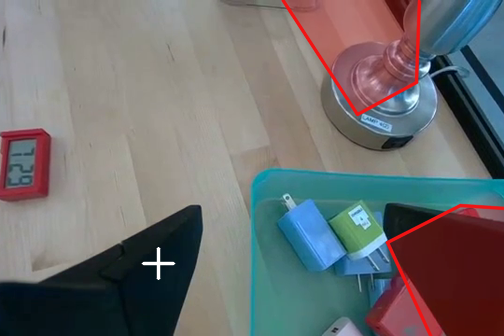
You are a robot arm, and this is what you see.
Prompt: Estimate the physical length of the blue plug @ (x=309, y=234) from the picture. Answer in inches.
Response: 2.9 inches.

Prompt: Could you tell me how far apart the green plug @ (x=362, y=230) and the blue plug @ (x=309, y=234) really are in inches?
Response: 1.7 inches.

